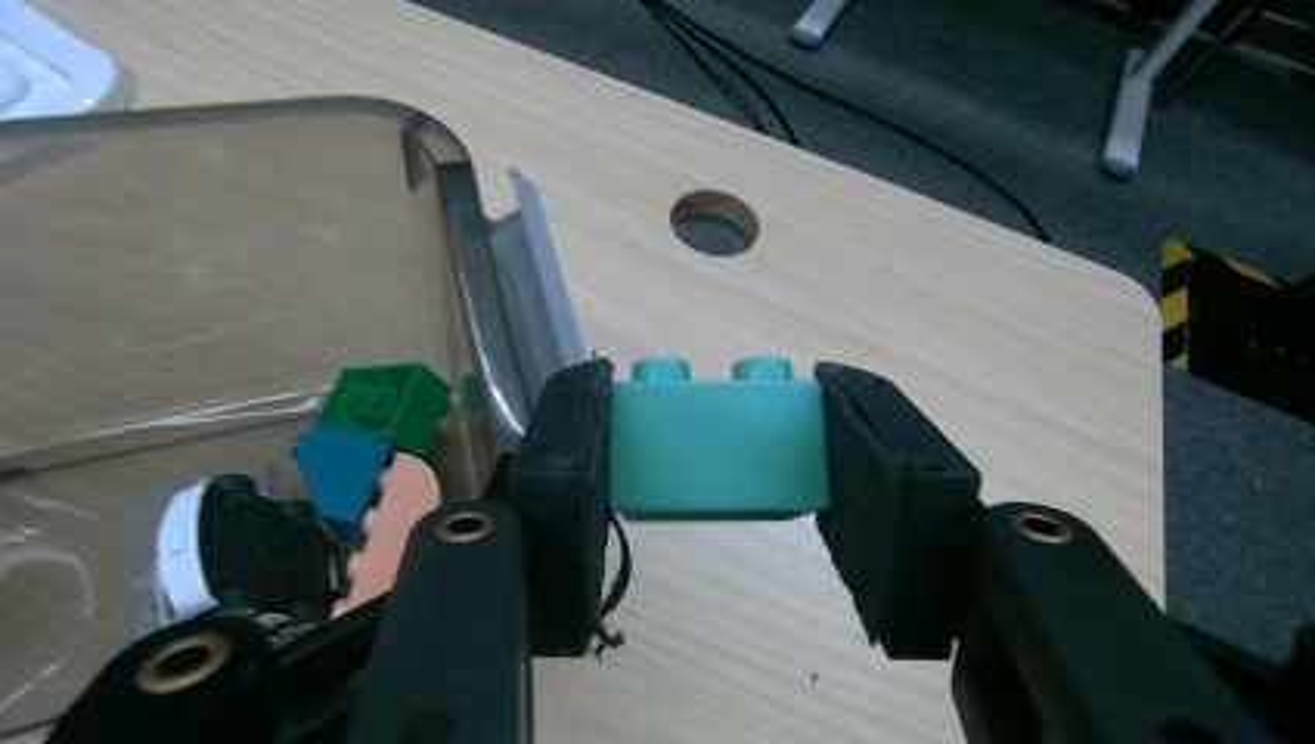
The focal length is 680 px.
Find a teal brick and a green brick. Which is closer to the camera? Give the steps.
Teal brick: pixel (714, 438), depth ≈ 9.5 cm
Green brick: pixel (386, 404), depth ≈ 25.5 cm
Compare the depths: 9.5 < 25.5
Answer: teal brick
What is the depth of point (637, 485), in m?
0.093
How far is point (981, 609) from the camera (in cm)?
6.9
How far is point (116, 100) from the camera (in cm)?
35.5
